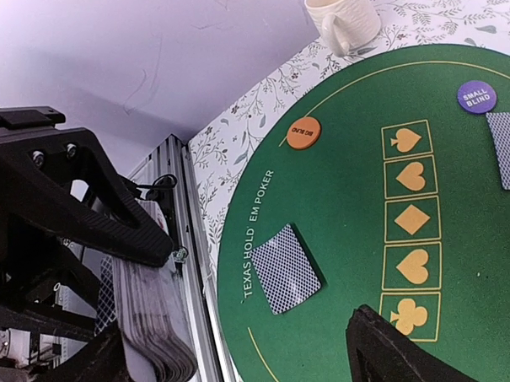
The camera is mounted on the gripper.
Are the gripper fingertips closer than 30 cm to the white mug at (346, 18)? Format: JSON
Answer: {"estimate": false}
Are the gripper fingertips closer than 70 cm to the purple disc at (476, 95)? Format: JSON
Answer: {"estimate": true}
